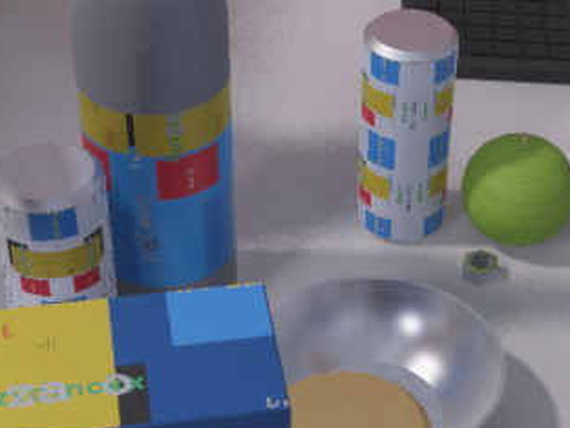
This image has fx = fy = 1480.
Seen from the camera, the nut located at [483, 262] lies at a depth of 866 millimeters.
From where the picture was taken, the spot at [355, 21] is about 1084 millimeters away.
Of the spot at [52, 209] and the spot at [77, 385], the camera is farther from the spot at [52, 209].
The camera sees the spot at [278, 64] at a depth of 1038 millimeters.
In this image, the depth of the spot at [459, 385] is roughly 776 millimeters.
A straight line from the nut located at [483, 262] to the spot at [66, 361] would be 409 millimeters long.
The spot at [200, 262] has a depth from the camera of 794 millimeters.
